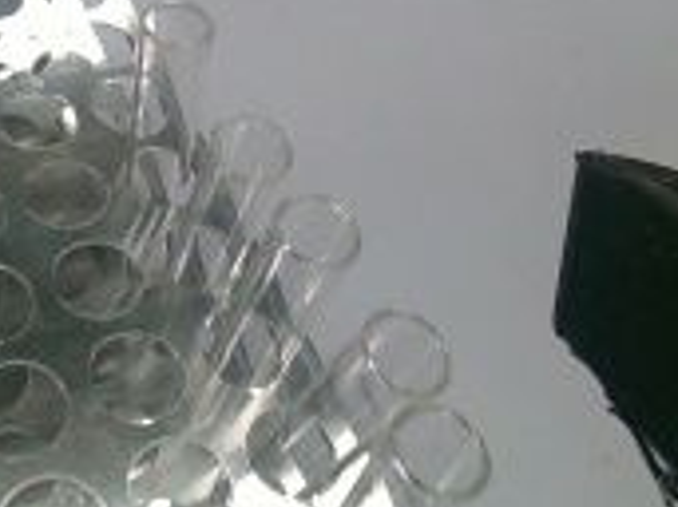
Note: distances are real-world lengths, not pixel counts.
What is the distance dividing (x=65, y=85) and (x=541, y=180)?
0.665 feet

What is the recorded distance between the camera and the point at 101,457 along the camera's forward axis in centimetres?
15.1

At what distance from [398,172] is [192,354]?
0.565 feet

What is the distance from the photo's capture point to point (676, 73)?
41.8cm

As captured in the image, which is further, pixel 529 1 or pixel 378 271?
pixel 529 1

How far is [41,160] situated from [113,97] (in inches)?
1.12

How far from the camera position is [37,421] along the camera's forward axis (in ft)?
0.497

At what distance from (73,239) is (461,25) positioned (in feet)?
0.867

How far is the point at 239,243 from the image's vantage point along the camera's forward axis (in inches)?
7.52

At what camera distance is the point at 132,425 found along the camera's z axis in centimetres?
15.7

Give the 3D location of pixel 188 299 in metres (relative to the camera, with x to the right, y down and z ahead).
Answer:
(-0.032, 0.009, 0.178)

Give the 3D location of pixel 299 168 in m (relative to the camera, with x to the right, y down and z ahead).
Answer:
(-0.015, -0.031, 0.314)

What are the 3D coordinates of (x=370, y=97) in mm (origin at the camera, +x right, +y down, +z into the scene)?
(11, -63, 349)

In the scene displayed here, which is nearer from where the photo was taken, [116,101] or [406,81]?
[116,101]

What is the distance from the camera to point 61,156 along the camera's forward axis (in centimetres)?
18.9

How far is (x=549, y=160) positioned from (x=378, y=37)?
0.087 metres

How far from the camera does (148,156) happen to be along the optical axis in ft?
0.649

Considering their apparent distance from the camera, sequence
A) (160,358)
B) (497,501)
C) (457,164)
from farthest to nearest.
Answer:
(457,164) → (497,501) → (160,358)

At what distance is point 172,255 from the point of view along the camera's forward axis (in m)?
0.183

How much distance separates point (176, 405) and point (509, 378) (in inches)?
5.85

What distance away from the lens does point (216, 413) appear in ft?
0.539

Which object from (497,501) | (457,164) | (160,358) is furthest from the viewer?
(457,164)
